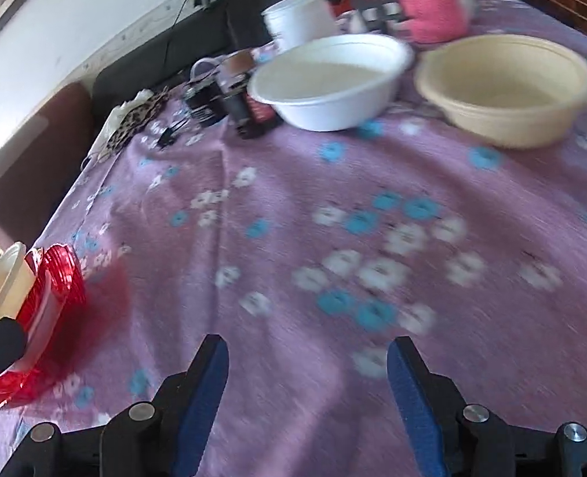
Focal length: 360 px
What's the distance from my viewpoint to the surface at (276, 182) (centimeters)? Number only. 31
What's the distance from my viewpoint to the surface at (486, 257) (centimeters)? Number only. 18
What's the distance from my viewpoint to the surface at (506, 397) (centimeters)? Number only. 13
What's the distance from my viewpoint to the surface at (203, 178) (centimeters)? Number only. 37
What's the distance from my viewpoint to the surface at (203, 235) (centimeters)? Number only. 31
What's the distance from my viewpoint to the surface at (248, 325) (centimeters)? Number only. 22
